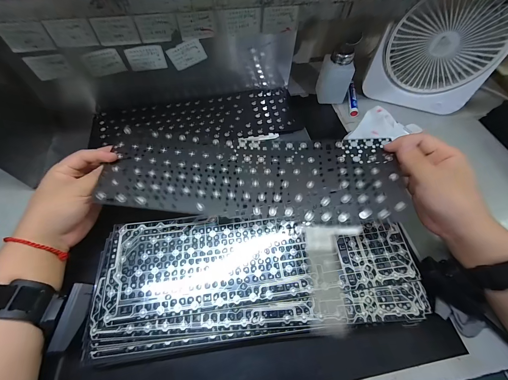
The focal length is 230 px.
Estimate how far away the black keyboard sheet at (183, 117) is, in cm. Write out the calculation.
Edges: (90, 136), (292, 109)
Real size ~ 39.6 cm
Size in pixels = sqrt((292 - 90)**2 + (136 - 109)**2) = 204 px
Depth = focal length * real size / size in pixels = 230 * 39.6 / 204 = 44.6 cm
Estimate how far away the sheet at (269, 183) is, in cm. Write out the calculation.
Edges: (97, 181), (406, 181)
Real size ~ 39.9 cm
Size in pixels = 406 - 97 = 309 px
Depth = focal length * real size / size in pixels = 230 * 39.9 / 309 = 29.7 cm
